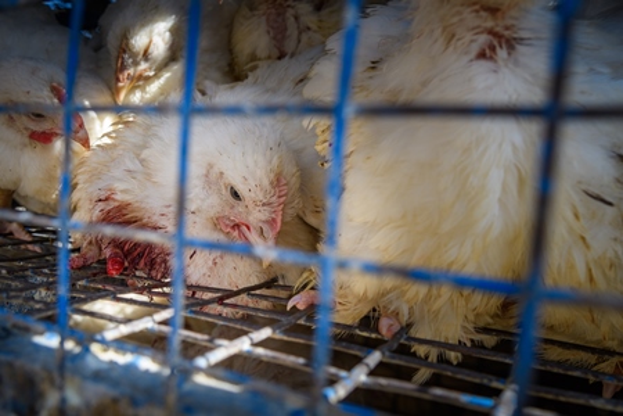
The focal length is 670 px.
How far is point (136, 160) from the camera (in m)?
0.44
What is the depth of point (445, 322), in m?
0.34
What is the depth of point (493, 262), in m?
0.31
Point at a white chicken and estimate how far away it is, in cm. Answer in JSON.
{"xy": [215, 196], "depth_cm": 41.8}
